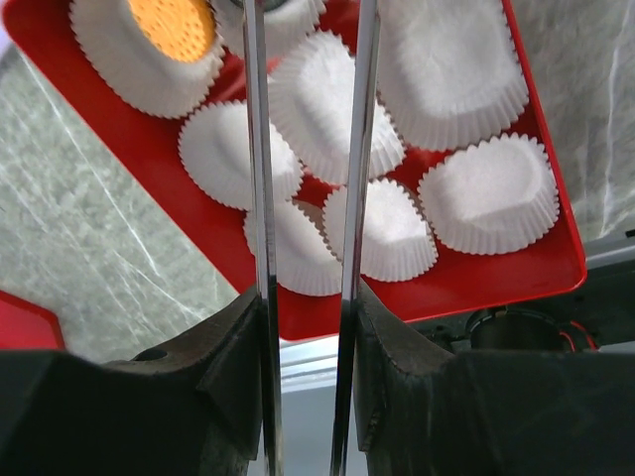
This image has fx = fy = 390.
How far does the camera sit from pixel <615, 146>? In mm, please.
208
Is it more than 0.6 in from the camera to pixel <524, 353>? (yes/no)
Yes
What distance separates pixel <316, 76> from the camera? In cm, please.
22.3
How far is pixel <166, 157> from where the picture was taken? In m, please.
0.241
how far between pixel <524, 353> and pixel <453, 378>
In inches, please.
0.3
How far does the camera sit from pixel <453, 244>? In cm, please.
24.9
